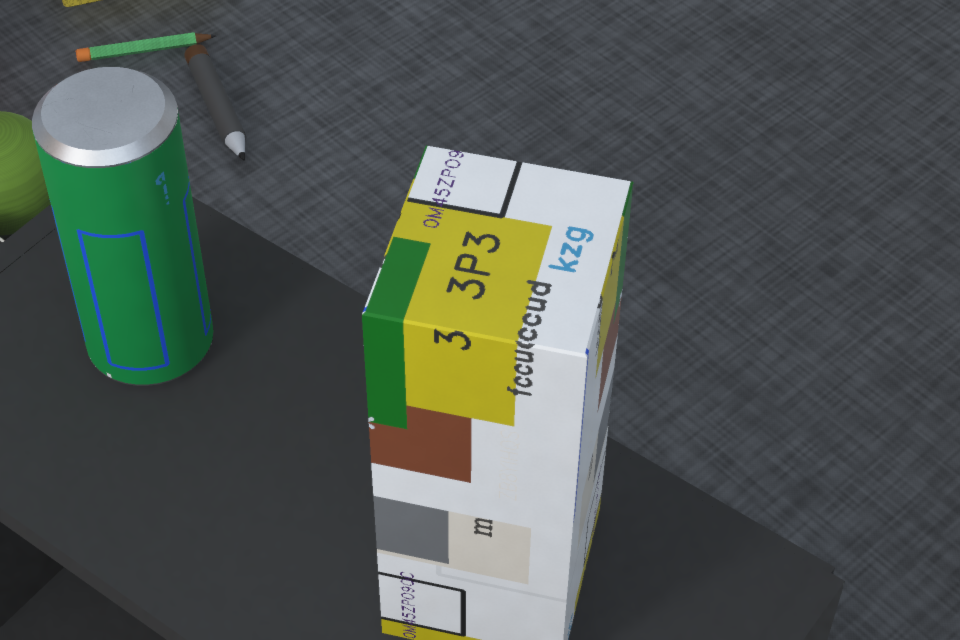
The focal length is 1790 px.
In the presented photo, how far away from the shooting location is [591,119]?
3.893 feet

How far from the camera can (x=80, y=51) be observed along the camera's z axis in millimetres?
1214

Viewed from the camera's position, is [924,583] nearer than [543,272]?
No

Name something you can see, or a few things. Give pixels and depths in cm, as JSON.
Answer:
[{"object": "box", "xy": [492, 394], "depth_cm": 54.2}]

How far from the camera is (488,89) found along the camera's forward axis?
1.21m

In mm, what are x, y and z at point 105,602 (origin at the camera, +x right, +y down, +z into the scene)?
(-194, 146, 927)

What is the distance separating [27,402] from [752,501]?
425 mm

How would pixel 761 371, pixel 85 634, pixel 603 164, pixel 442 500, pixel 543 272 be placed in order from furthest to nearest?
pixel 603 164 → pixel 761 371 → pixel 85 634 → pixel 442 500 → pixel 543 272

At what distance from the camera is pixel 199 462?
71.6cm

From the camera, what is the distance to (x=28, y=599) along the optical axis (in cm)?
92.7

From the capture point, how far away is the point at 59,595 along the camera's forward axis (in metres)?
0.93

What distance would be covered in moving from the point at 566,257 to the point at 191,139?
671mm

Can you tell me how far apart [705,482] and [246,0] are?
506 millimetres

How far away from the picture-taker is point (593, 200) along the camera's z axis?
559 mm

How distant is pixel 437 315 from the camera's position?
0.53m

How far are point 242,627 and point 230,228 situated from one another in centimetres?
20.6

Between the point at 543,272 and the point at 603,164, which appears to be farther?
the point at 603,164

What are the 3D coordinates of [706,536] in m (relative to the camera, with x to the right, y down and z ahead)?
(0.088, 0.084, 0.695)
